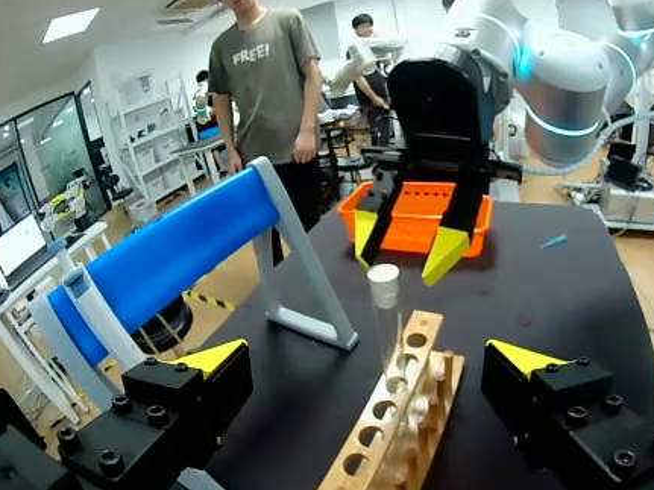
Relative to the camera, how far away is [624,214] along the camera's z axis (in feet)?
4.64

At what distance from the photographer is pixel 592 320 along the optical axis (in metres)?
0.35

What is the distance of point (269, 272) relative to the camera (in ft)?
1.55

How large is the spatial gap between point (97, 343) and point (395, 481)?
0.871 ft

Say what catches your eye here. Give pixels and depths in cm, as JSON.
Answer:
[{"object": "rack", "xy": [396, 440], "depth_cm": 23.9}]

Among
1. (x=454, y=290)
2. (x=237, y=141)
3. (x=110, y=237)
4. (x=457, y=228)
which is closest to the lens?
(x=457, y=228)

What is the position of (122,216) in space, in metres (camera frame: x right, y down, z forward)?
(-3.124, -0.384, 4.160)

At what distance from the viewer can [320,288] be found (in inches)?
16.04

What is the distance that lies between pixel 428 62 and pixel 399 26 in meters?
5.46

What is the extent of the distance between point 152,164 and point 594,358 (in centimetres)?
476.2

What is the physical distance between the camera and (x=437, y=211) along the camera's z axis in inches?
26.64

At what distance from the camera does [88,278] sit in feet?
0.64

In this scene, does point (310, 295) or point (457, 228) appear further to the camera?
point (310, 295)

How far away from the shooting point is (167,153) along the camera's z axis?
13.873 feet

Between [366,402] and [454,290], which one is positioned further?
[454,290]

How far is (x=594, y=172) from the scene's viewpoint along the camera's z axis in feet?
7.74

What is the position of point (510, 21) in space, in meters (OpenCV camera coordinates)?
(0.196, -0.246, 0.248)

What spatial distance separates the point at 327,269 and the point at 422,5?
208.98 inches
